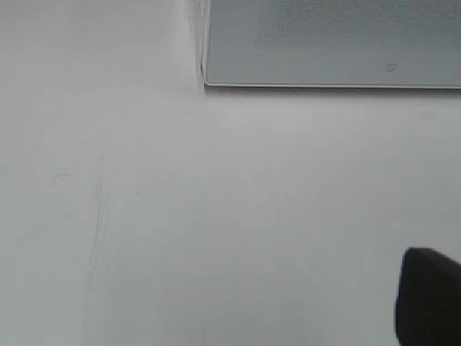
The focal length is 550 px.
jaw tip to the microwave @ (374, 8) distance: 0.408 metres.
